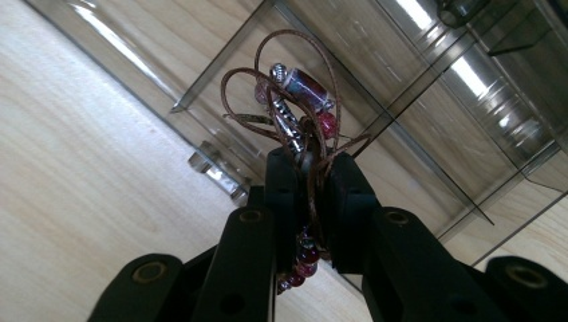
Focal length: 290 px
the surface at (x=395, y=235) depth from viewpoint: 0.065m
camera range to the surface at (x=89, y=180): 0.150m
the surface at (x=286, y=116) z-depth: 0.088m
